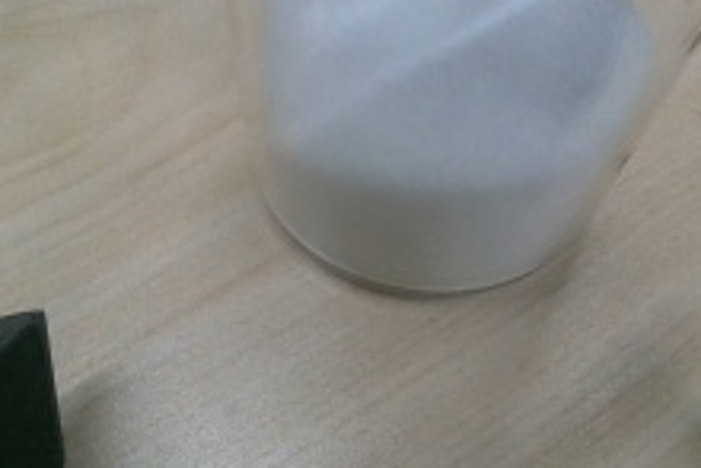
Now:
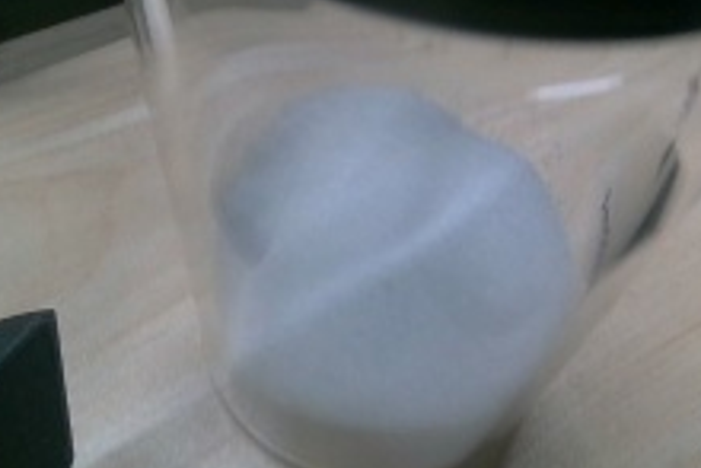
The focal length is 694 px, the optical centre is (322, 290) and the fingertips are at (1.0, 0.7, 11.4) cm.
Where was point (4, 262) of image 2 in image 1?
[39, 96]
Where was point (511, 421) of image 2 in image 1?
[575, 232]
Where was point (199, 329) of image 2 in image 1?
[248, 150]
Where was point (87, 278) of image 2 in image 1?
[125, 109]
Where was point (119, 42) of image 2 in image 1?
out of view
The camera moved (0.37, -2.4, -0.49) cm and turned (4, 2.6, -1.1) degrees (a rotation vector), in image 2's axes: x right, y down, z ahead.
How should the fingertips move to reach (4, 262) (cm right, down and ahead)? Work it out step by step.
In image 1: (39, 96)
Lens distortion: small
Corrected for the turn = (39, 96) rotated by (-4, -2.6, 1.1) degrees = (10, 138)
Shift in y = 138 - 262 = -124 px
Pixels from centre = 138 - 290 = -152 px
Depth = (focal length · move down - pixels from centre · move ahead) / shift = (694 · (-2.4) - (-152) · (-0.49)) / (-124) = (-1665.6 - 74.48) / (-124) = -1740.08 / (-124) = 14.0 cm
Right of the camera = (x - centre x) · depth / focal length = (4 - 322) · 14.0 / 694 = -6.4 cm
Down from the camera = (y - centre y) · depth / focal length = (262 - 290) · 14.0 / 694 = -0.6 cm
Offset = (right, down, depth) - fingertips = (-6.4, -0.6, 14.0) - (1.0, 0.7, 11.4) = (-7.4, -1.3, 2.6) cm
Between the fingers? no
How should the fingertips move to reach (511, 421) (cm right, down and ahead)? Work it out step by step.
In image 1: (575, 232)
Lens distortion: small
Corrected for the turn = (575, 232) rotated by (-4, -2.6, 1.1) degrees = (540, 286)
Shift in y = 286 - 421 = -135 px
Pixels from centre = 286 - 290 = -4 px
Depth = (focal length · move down - pixels from centre · move ahead) / shift = (694 · (-2.4) - (-4) · (-0.49)) / (-135) = (-1665.6 - 1.96) / (-135) = -1667.56 / (-135) = 12.4 cm
Right of the camera = (x - centre x) · depth / focal length = (511 - 322) · 12.4 / 694 = 3.4 cm
Down from the camera = (y - centre y) · depth / focal length = (421 - 290) · 12.4 / 694 = 2.3 cm
Offset = (right, down, depth) - fingertips = (3.4, 2.3, 12.4) - (1.0, 0.7, 11.4) = (2.4, 1.6, 1.0) cm
Between the fingers? no
